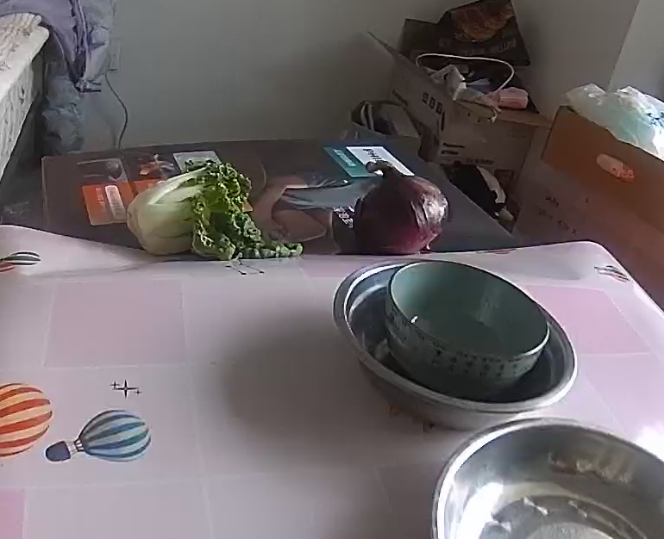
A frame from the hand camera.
Q: How far is the point at (316, 272) from where the picture was taken?
A: Around 540 mm.
Q: Relative to the camera, is the point at (240, 5) nearer than the point at (429, 178)?
A: No.
Q: How far is it from the point at (324, 180) over to the point at (316, 272)?
A: Around 314 mm.
